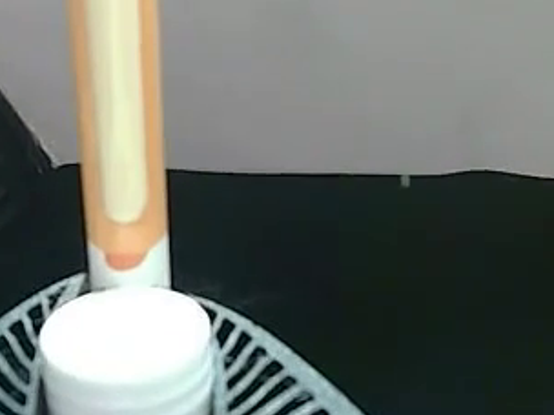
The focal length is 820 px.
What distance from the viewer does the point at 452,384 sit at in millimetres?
399

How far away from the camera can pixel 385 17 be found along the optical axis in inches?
16.95

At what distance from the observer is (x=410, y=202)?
1.641ft

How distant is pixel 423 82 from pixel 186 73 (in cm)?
15.9

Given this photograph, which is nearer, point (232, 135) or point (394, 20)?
point (394, 20)

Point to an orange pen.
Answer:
(110, 26)

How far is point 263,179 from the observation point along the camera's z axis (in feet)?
1.905

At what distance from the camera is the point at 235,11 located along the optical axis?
1.549 ft

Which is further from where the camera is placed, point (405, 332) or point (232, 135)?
point (232, 135)

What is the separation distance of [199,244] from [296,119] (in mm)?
108

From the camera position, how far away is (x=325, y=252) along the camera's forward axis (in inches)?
19.69

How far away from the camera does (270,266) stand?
0.512m

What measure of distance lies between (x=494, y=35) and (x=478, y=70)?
2.5cm

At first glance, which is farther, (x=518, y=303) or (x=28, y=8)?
(x=28, y=8)

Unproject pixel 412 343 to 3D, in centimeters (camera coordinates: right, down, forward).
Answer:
(6.7, 6.8, 42.5)

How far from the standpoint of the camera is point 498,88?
0.442 m

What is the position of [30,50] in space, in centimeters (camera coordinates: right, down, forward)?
(-18.4, -11.8, 59.7)
